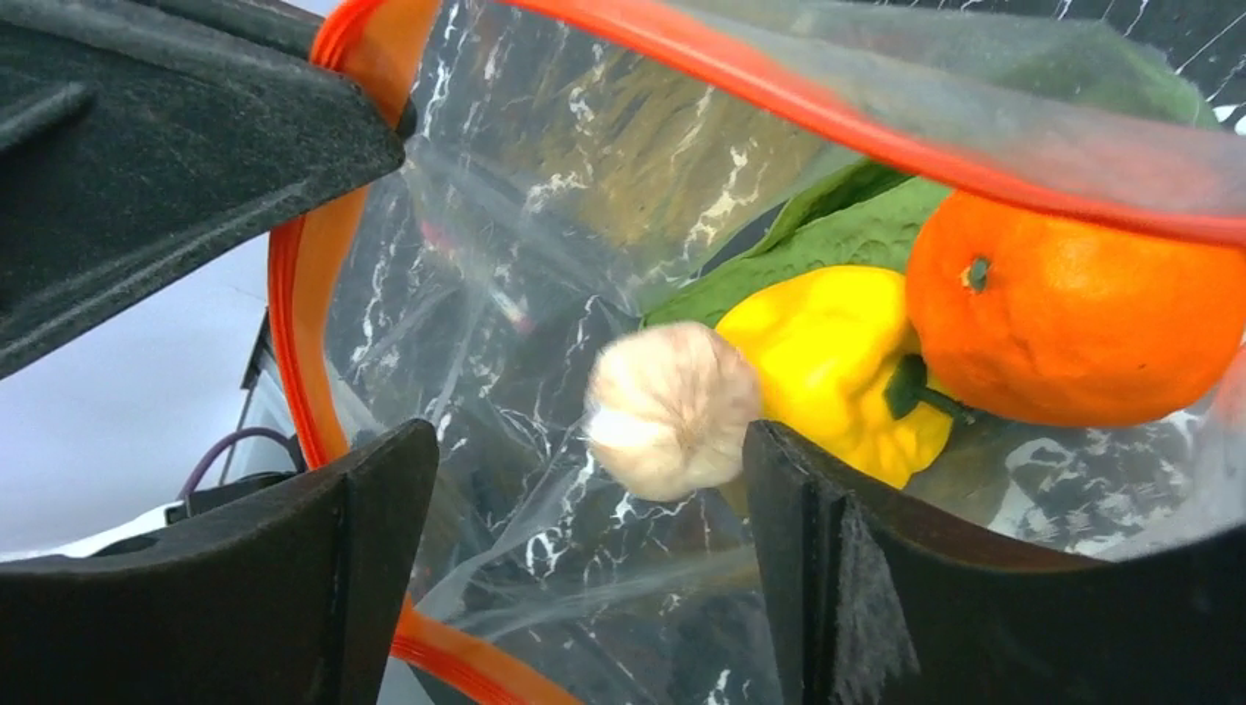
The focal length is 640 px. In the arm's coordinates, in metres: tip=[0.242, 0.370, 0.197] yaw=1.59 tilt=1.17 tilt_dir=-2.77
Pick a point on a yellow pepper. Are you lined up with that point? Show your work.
Yellow pepper: at (823, 334)
Going straight down, the gripper lands at: (643, 435)
Offset right in the picture ~ 0.031 m
Offset up in the picture ~ 0.030 m
Picture right, in the arm's axes = (cos(yaw), sin(yaw)) = (cos(1.59), sin(1.59)) = (-0.019, 1.000)
Picture up, in the arm's axes = (-sin(yaw), cos(yaw)) = (-1.000, -0.019)
Move = offset right * picture right + offset up * picture up = 0.031 * (-0.019, 1.000) + 0.030 * (-1.000, -0.019) = (-0.031, 0.030) m
Goal = tip + move = (0.242, 0.370) + (-0.031, 0.030) = (0.211, 0.400) m
Length of the move = sqrt((-0.031)**2 + 0.030**2) = 0.043 m
Lined up (within 0.02 m)? 0.043 >= 0.02, so no
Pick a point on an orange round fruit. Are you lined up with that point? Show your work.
Orange round fruit: at (1079, 316)
Going straight down, the gripper lands at: (643, 435)
Offset right in the picture ~ 0.095 m
Offset up in the picture ~ 0.020 m
Picture right, in the arm's axes = (cos(yaw), sin(yaw)) = (cos(1.59), sin(1.59)) = (-0.019, 1.000)
Picture up, in the arm's axes = (-sin(yaw), cos(yaw)) = (-1.000, -0.019)
Move = offset right * picture right + offset up * picture up = 0.095 * (-0.019, 1.000) + 0.020 * (-1.000, -0.019) = (-0.022, 0.095) m
Goal = tip + move = (0.242, 0.370) + (-0.022, 0.095) = (0.220, 0.465) m
Length of the move = sqrt((-0.022)**2 + 0.095**2) = 0.098 m
Lined up (within 0.02 m)? 0.098 >= 0.02, so no
